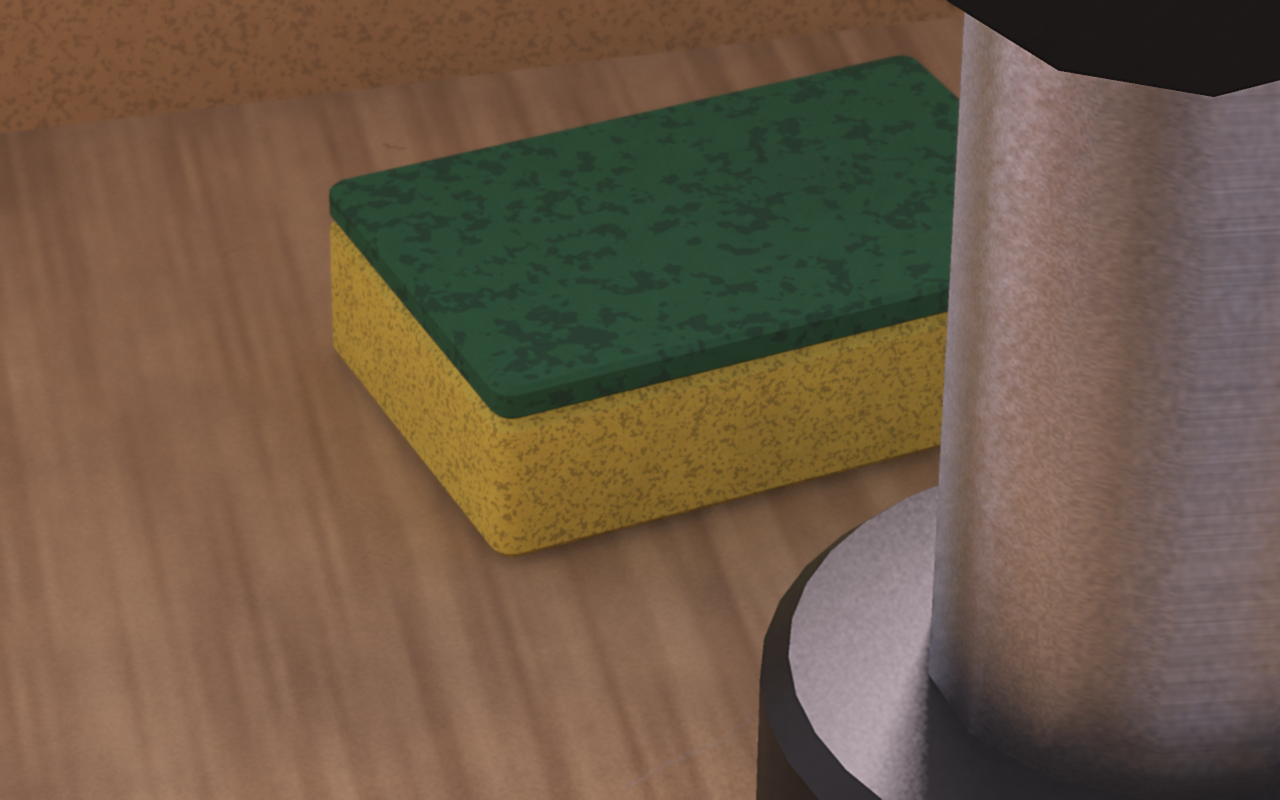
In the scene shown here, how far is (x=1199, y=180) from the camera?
1.935 feet

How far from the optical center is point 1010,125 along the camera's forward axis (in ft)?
1.974

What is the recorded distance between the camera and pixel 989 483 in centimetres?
63.1

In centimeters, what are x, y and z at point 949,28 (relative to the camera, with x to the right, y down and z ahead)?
(5.9, -7.1, 90.2)

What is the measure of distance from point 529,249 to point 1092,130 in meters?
0.191

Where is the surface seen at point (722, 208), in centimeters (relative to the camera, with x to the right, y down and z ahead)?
(1.4, -3.2, 77.9)

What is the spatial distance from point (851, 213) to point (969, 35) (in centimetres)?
17.0

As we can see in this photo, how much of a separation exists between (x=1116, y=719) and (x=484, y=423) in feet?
0.464

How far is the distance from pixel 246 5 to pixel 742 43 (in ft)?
0.320

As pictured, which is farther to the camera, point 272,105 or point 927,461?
point 272,105

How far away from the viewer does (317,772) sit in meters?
0.703

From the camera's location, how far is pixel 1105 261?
23.63 inches

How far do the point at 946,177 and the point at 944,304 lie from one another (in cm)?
3.5

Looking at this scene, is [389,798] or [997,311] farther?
[389,798]

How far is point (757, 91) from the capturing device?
2.666 ft

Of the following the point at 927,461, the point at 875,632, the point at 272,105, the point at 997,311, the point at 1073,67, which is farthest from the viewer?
the point at 272,105

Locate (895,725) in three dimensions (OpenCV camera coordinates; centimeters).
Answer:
(3.6, 4.5, 65.6)

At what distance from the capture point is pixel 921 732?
0.655 meters

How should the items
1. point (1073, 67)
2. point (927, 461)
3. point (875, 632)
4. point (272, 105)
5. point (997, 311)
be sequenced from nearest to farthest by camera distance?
point (1073, 67) < point (997, 311) < point (875, 632) < point (927, 461) < point (272, 105)

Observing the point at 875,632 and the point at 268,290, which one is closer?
the point at 875,632

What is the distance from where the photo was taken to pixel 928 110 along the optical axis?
31.79 inches

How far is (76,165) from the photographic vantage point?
2.803ft

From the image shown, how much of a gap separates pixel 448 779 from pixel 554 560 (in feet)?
0.195
